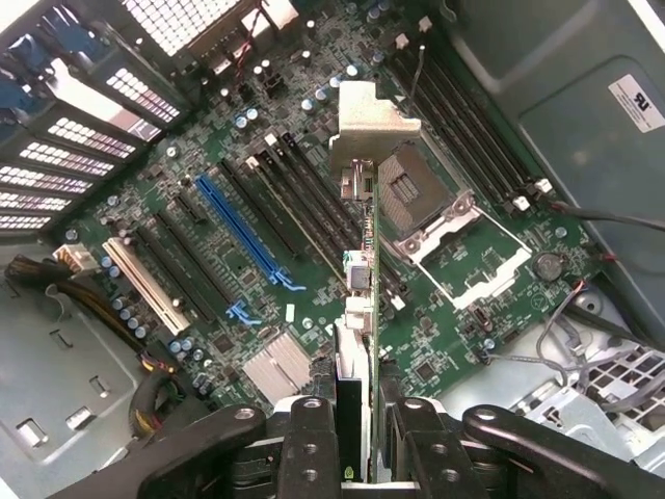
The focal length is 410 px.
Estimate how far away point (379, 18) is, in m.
0.300
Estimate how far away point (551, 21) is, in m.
0.214
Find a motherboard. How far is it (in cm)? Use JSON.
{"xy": [220, 241], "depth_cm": 31.1}
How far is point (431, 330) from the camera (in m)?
0.316
